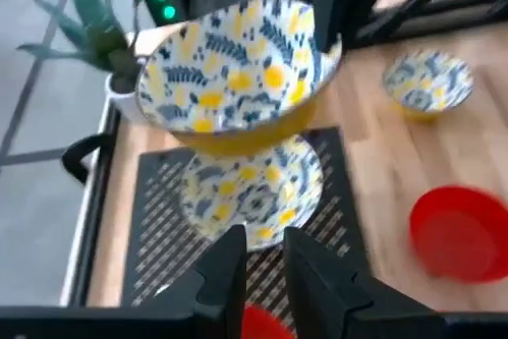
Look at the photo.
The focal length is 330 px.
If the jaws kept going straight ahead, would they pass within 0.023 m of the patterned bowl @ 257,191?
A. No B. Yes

A

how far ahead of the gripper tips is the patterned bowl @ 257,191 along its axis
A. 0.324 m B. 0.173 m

B

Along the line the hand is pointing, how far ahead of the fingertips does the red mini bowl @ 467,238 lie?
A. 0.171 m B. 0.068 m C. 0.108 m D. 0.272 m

D

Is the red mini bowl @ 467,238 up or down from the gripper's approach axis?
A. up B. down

B

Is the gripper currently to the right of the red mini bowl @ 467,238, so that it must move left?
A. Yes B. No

B

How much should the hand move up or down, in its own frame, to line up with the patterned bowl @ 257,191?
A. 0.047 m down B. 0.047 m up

A

